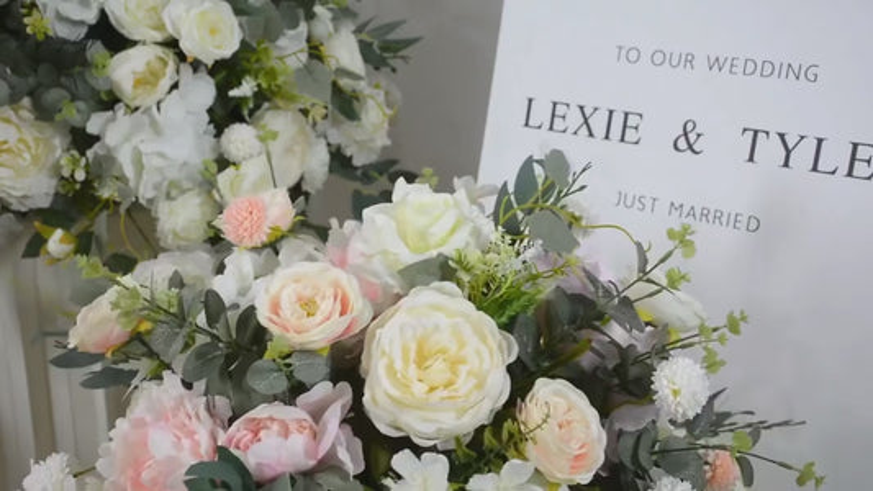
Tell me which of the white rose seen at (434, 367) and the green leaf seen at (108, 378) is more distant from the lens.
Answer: the green leaf
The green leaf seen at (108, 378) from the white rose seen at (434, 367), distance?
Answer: 0.328 metres
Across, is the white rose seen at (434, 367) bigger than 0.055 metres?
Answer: yes
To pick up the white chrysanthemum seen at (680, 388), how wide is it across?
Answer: 0.045 metres
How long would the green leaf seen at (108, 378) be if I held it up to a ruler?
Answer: 0.047 metres
